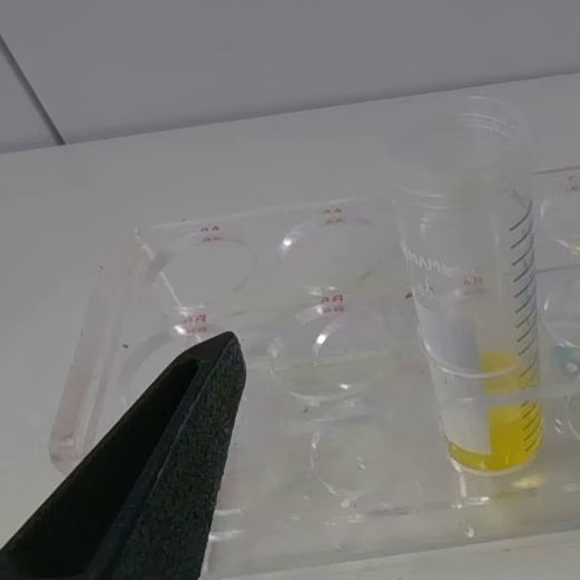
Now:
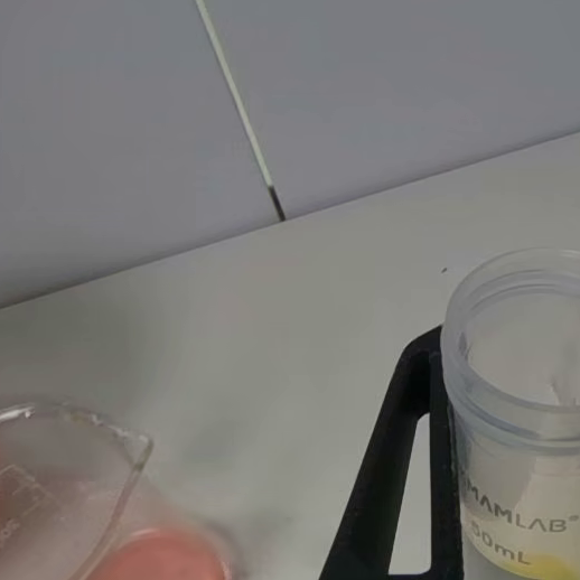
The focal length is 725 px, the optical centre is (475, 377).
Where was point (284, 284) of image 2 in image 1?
[15, 214]
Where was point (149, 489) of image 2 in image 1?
out of view
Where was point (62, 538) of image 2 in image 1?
out of view
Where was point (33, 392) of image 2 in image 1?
out of view
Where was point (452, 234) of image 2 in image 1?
[223, 190]
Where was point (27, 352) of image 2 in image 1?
out of view
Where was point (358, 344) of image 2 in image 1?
[43, 294]
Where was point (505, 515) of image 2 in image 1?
moved
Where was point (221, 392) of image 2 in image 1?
out of view
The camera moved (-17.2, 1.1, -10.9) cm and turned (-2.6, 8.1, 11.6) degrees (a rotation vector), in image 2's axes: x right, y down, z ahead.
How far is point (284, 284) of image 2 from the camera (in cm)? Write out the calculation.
Match in image 1: (15, 214)
Lens distortion: small
With the camera's turn undone = (15, 214) rotated by (2.6, -8.1, -11.6) degrees = (-180, 278)
Shift in x = -180 − 284 = -464 px
Pixels from centre = -180 − 475 = -655 px
Depth = (focal length × move right − pixels from centre × move ahead) ÷ shift = (725 × (-17.2) − (-655) × (-10.9)) ÷ (-464) = (-12470 − 7139.5) ÷ (-464) = -19609.5 ÷ (-464) = 42.3 cm
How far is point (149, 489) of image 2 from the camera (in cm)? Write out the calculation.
Match in image 1: out of view, so can't triangulate
Estimated depth ≈ 34.9 cm
